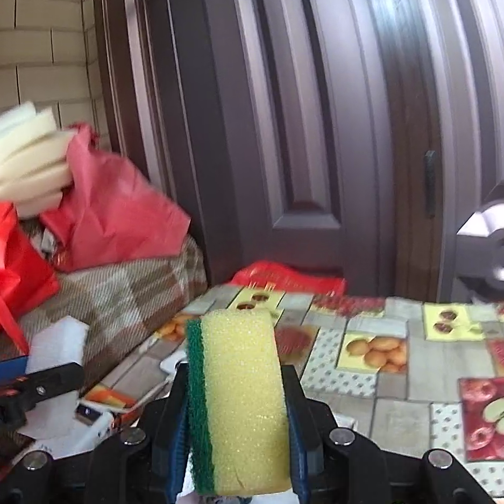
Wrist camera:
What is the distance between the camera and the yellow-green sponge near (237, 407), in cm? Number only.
8.2
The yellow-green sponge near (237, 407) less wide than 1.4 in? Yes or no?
Yes.
